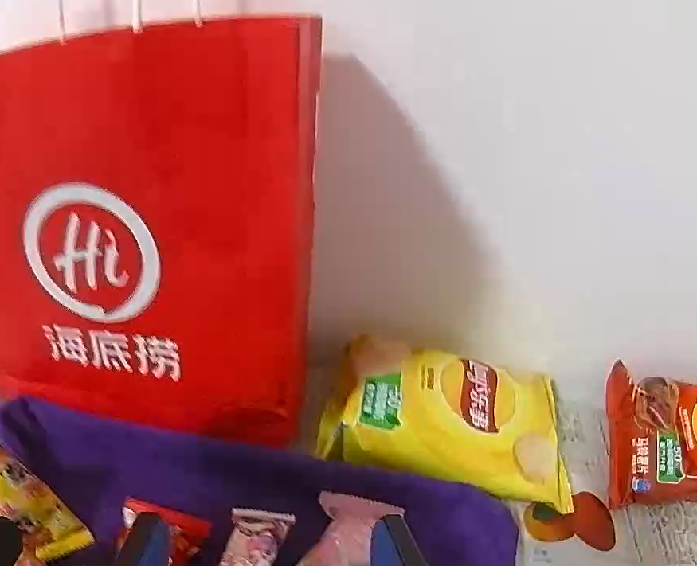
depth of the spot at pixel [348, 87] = 295 millimetres
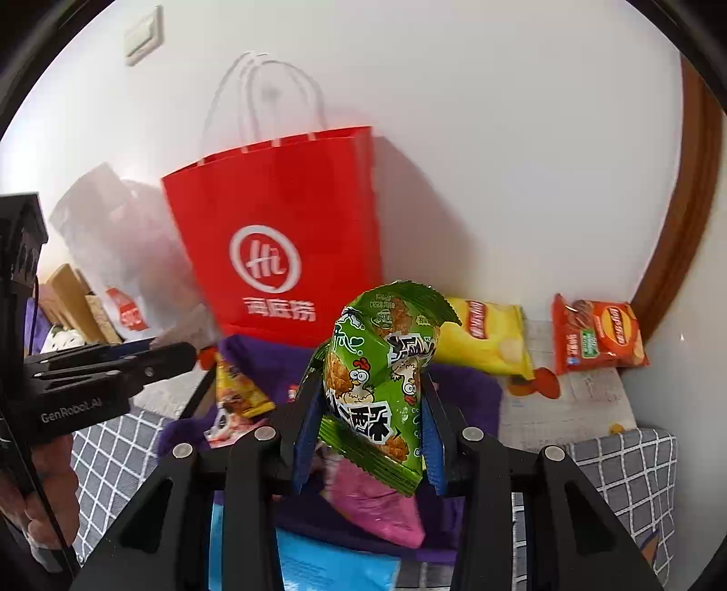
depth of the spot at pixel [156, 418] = 280 millimetres
